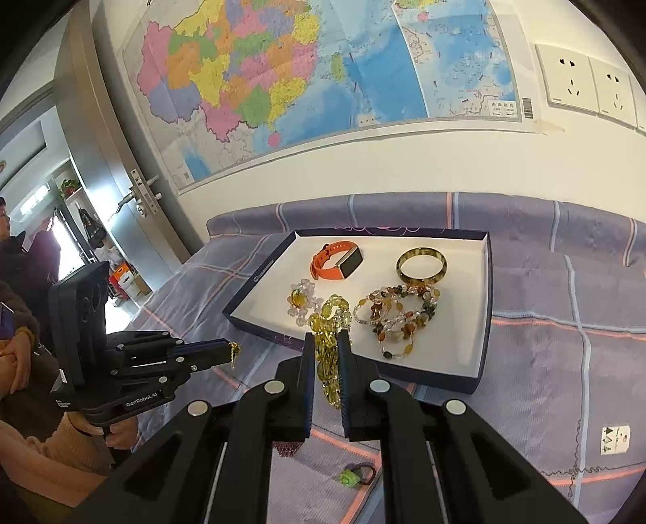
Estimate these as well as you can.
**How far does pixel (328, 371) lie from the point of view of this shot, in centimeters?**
Approximately 13.0 centimeters.

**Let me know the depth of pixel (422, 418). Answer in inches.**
Approximately 2.4 inches.

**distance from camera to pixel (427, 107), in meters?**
Approximately 0.251 meters.

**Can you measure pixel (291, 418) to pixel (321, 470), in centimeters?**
Approximately 13.9 centimeters.

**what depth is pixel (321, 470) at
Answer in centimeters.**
Approximately 15.4 centimeters.

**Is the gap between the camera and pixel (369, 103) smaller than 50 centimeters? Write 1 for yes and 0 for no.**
1

